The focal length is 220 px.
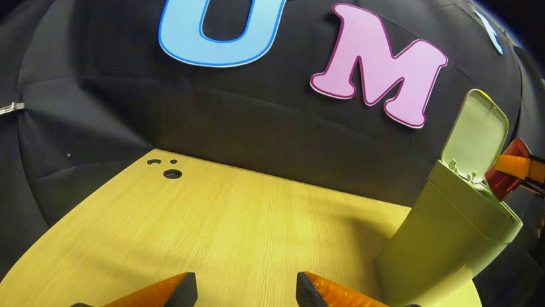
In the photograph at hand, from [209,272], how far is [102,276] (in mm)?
185

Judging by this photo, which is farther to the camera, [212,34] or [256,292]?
[212,34]

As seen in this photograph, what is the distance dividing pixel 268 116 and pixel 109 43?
1.754 feet

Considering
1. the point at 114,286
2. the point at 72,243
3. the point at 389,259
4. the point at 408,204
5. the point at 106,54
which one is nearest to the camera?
the point at 114,286

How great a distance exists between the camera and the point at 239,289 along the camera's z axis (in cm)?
27.2

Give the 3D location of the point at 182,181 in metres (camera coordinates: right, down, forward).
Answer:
(-0.238, 0.080, 0.522)

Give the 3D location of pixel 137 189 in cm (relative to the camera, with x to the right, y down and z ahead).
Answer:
(-32.8, 9.1, 43.5)

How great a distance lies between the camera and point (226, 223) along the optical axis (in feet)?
1.38

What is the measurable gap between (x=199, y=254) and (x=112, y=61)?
622 mm

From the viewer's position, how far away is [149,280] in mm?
231

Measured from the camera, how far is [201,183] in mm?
536

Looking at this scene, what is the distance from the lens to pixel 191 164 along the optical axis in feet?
2.03

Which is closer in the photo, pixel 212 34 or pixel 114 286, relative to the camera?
pixel 114 286

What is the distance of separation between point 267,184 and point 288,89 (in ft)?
1.02

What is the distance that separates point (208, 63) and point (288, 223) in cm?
47.8

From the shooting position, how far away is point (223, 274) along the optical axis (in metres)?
0.29

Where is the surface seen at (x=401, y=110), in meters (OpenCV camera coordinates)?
(0.353, -0.145, 0.494)

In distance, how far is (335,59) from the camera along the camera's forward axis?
1.528ft

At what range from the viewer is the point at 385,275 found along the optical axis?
337 millimetres

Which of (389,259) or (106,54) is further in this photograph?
(106,54)

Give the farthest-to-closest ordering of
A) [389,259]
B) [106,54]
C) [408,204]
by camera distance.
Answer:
[408,204], [106,54], [389,259]

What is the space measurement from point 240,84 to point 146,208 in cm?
39.6

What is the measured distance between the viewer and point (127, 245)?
27.8cm
